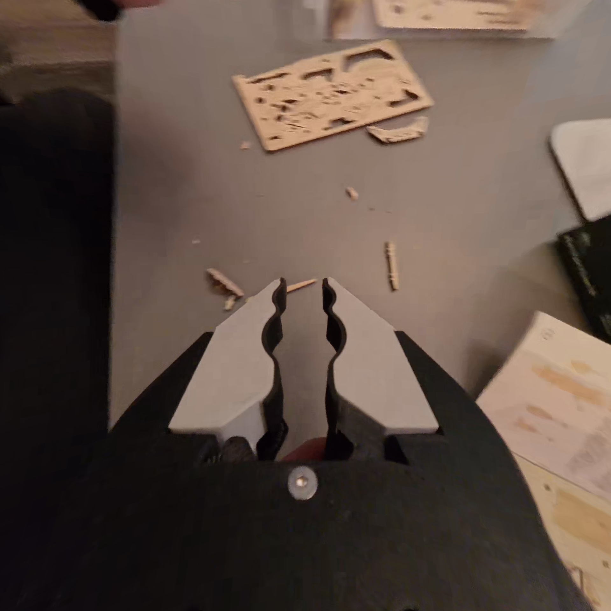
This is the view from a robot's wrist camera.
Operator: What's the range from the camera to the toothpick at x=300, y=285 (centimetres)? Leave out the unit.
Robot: 19
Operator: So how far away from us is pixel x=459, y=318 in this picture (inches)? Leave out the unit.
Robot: 8
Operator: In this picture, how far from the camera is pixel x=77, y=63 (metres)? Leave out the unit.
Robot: 1.08
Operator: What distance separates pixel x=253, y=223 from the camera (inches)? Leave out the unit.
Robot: 8
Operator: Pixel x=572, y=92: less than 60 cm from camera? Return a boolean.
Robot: True
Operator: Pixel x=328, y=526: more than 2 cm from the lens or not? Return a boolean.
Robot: True
